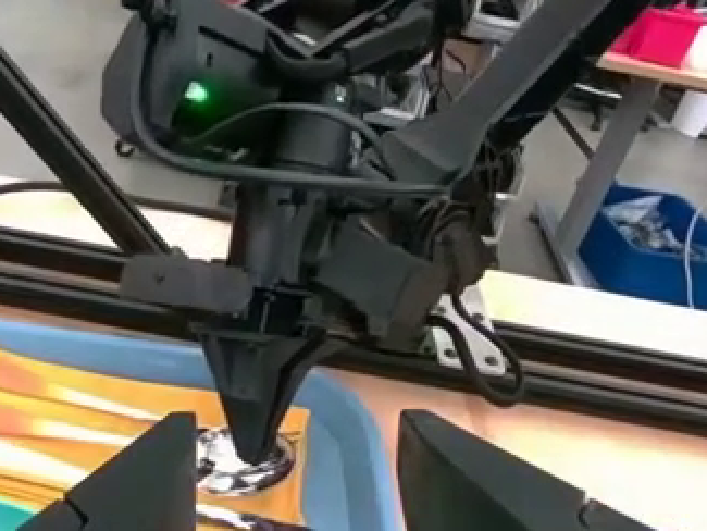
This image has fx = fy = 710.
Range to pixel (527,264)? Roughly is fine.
Approx. 258 cm

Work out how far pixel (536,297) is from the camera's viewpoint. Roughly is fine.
Approx. 66 cm

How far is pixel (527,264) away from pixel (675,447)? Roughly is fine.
Approx. 208 cm

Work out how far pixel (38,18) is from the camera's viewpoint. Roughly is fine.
Approx. 337 cm

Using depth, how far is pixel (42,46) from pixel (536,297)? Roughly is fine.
Approx. 305 cm

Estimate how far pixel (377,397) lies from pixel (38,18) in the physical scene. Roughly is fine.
Approx. 354 cm

